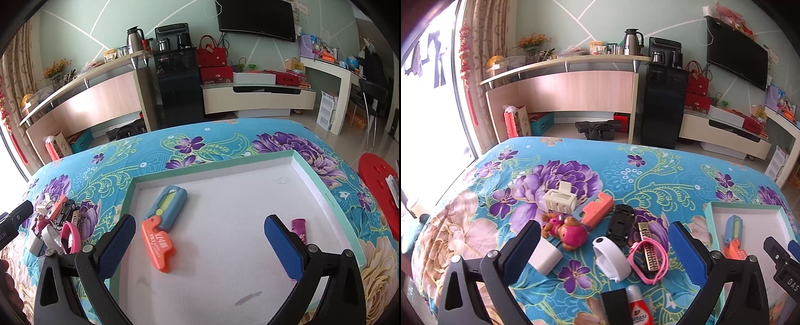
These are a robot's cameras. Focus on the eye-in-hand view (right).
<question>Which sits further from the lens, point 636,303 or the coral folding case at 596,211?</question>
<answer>The coral folding case at 596,211 is farther.</answer>
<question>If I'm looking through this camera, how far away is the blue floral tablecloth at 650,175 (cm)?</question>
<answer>Close to 32.3 cm.</answer>
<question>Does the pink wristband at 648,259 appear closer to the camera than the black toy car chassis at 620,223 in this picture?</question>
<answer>Yes</answer>
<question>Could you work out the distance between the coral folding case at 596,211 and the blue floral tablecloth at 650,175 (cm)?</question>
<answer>~15.4 cm</answer>
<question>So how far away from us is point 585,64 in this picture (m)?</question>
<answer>I'd estimate 1.239 m.</answer>
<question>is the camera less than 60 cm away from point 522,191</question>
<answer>Yes</answer>
